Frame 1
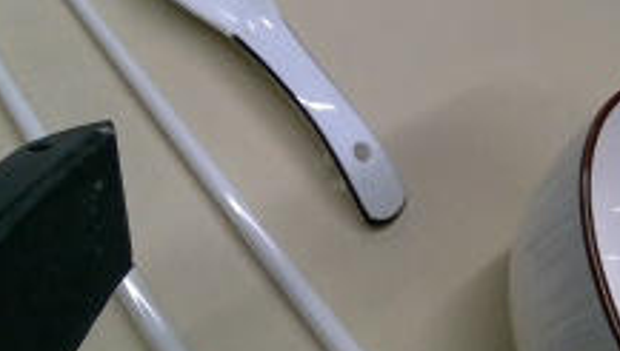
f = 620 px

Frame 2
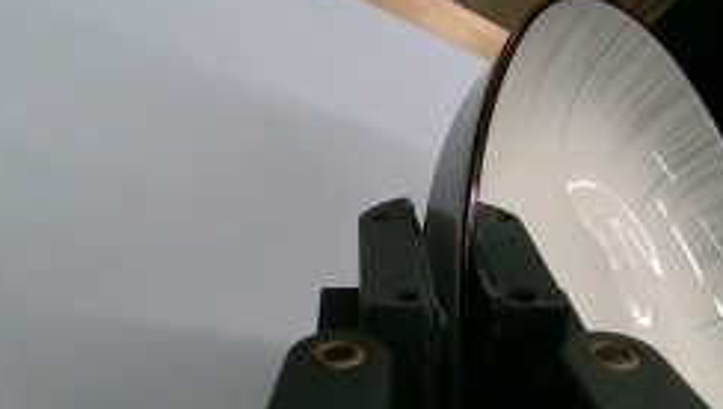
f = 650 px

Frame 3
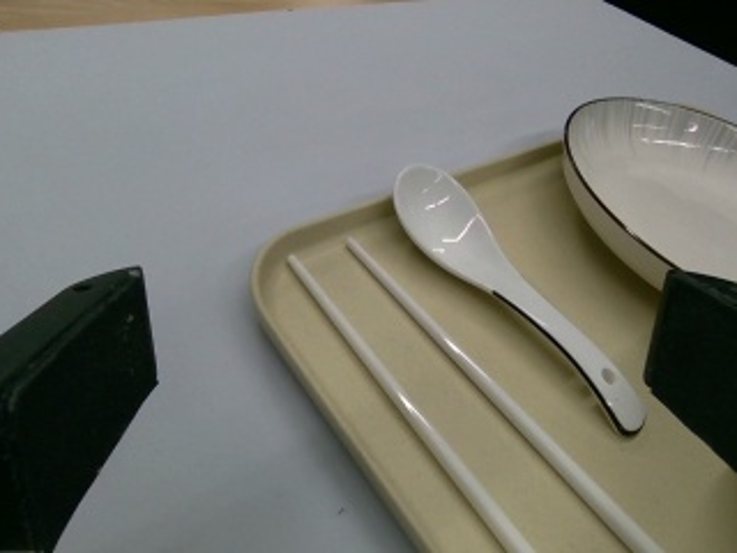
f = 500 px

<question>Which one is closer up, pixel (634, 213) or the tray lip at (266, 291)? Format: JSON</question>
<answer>{"result": "tray lip at (266, 291)"}</answer>
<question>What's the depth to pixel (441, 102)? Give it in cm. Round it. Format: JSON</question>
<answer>{"result_cm": 33}</answer>
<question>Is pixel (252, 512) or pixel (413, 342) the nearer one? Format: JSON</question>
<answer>{"result": "pixel (252, 512)"}</answer>
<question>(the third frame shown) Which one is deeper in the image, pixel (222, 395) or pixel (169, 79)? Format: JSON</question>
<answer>{"result": "pixel (169, 79)"}</answer>
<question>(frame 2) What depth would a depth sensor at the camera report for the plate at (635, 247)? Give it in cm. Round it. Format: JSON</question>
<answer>{"result_cm": 21}</answer>
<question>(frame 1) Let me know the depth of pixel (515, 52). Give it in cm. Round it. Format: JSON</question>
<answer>{"result_cm": 23}</answer>
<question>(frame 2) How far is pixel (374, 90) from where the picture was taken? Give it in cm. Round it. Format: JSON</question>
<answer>{"result_cm": 33}</answer>
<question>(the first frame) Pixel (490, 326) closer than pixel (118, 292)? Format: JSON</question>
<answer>{"result": false}</answer>
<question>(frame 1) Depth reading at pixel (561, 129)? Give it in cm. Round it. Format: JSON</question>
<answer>{"result_cm": 22}</answer>
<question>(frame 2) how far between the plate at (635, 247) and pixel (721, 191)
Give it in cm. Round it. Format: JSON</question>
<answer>{"result_cm": 4}</answer>
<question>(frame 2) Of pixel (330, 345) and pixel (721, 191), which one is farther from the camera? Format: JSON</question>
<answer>{"result": "pixel (721, 191)"}</answer>
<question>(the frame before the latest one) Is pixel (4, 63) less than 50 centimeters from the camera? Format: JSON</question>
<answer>{"result": true}</answer>
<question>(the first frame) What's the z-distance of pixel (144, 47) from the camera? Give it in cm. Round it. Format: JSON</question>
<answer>{"result_cm": 18}</answer>
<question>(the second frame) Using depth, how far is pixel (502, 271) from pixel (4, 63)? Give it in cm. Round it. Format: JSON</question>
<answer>{"result_cm": 19}</answer>
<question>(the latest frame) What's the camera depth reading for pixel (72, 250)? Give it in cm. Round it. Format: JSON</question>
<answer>{"result_cm": 18}</answer>
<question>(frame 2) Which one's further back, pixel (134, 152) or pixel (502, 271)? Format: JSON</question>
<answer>{"result": "pixel (134, 152)"}</answer>
